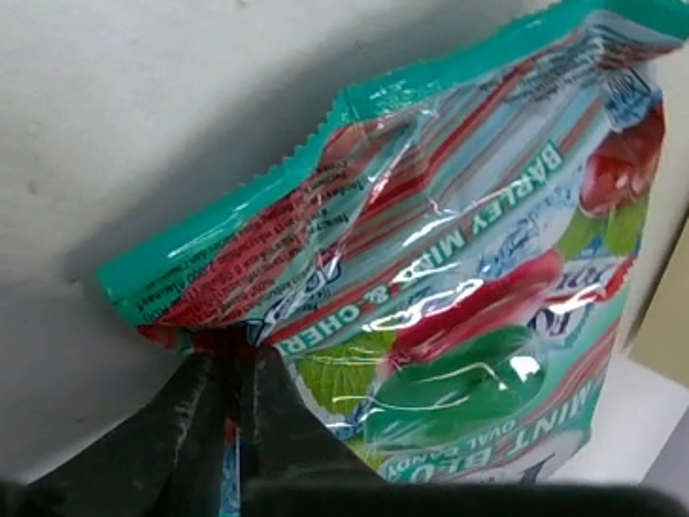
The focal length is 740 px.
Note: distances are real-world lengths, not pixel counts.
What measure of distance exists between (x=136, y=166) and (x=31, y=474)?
6.0 cm

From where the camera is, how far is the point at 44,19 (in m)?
0.090

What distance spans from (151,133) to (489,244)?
74mm

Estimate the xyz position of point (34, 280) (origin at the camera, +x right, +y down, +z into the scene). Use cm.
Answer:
(-4.7, 0.3, 10.7)

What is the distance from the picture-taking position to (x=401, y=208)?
0.139 m

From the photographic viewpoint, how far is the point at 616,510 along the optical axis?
35 mm

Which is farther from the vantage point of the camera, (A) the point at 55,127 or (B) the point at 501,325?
(B) the point at 501,325

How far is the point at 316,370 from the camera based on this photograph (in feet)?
0.472

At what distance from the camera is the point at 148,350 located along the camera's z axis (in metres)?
0.133

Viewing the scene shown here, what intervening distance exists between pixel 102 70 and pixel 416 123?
0.057m

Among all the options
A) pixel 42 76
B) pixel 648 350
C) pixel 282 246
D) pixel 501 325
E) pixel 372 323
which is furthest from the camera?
pixel 648 350

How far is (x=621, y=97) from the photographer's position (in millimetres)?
162

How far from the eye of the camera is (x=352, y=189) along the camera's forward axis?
0.433 ft

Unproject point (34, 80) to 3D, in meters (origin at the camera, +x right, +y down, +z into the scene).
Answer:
(-0.040, -0.023, 0.093)

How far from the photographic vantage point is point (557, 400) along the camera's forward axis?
19.5 cm

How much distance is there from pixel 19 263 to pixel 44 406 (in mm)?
30

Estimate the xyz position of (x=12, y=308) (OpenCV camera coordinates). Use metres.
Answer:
(-0.050, 0.007, 0.107)

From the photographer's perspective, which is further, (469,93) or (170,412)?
(469,93)

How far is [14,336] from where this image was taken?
0.109 meters

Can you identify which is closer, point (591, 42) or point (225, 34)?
point (225, 34)

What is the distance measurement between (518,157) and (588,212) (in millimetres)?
29

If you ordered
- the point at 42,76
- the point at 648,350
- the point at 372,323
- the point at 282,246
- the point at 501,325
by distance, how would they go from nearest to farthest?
the point at 42,76 → the point at 282,246 → the point at 372,323 → the point at 501,325 → the point at 648,350

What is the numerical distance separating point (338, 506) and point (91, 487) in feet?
0.164
